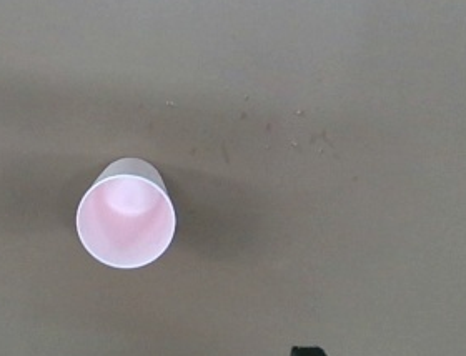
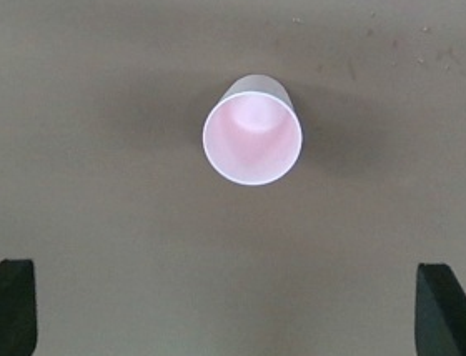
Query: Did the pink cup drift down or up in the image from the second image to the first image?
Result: Down.
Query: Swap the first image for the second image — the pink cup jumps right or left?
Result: Right.
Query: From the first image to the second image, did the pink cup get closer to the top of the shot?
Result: Yes.
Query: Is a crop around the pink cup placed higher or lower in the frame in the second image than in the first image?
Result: Higher.
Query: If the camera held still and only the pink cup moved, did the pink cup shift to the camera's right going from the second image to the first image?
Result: No.
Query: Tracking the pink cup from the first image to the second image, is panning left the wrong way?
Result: Yes.
